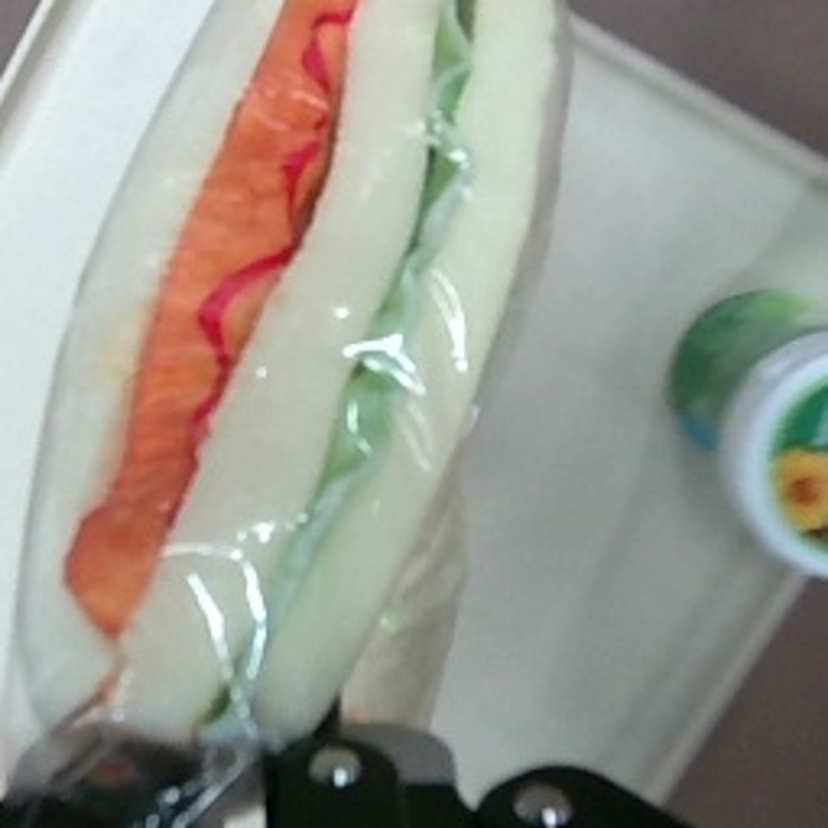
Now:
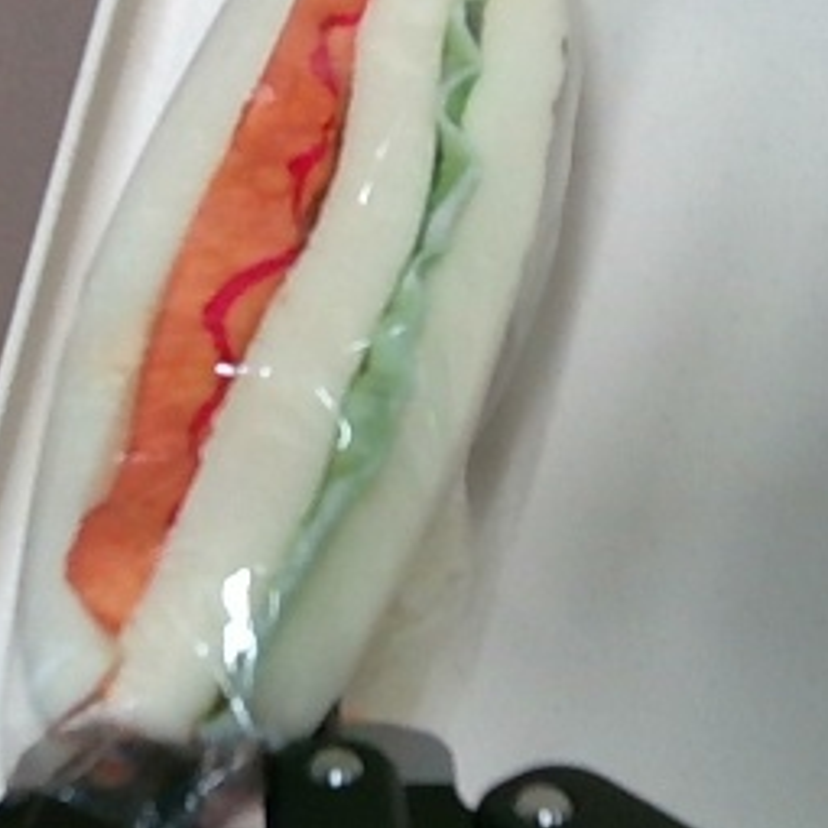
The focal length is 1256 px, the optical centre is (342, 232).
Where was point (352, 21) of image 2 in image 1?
moved
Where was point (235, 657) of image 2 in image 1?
moved
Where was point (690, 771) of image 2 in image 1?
hidden
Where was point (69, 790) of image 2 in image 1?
on the gripper
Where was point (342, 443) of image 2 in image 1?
moved
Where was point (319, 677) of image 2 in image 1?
moved
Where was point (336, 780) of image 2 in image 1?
on the gripper
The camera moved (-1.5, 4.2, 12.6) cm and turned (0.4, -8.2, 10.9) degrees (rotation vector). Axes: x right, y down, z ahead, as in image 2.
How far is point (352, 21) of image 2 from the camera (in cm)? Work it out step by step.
Same point in image 1: it moved, so can't triangulate
Depth ~ 16.6 cm
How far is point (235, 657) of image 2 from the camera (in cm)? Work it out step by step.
Same point in image 1: it moved, so can't triangulate
Depth ~ 12.4 cm
